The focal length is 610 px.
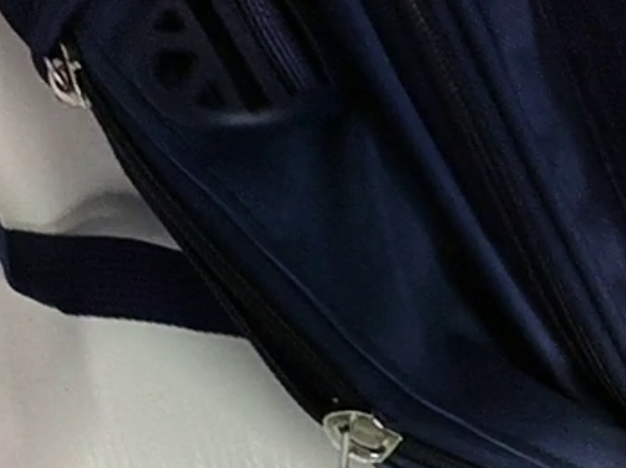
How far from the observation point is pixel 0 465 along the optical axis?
14.0 centimetres

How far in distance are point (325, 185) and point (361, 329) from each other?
1.01 inches

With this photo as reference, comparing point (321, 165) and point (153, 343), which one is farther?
point (153, 343)

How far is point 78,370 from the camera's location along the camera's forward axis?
0.519 feet

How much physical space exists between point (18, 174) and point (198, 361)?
7.6 centimetres

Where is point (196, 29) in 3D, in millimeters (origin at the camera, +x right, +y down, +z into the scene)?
(-20, -35, 99)

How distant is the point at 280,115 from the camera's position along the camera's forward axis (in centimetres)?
10.5

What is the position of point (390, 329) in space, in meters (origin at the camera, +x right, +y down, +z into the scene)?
(0.013, 0.017, 0.105)

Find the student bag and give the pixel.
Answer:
(495, 212)

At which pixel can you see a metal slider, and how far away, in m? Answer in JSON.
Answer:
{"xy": [359, 434], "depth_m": 0.103}

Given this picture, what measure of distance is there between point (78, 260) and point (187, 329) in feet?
0.128

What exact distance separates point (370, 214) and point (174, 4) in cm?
5.0

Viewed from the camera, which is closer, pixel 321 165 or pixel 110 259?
pixel 321 165

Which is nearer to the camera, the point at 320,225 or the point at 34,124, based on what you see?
the point at 320,225

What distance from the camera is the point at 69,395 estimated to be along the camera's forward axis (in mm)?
155

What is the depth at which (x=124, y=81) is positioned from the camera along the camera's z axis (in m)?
0.100

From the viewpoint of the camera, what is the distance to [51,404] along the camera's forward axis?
15.2cm

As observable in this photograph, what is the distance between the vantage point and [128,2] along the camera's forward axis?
0.317 feet

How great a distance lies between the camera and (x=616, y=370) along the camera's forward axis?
0.109 m
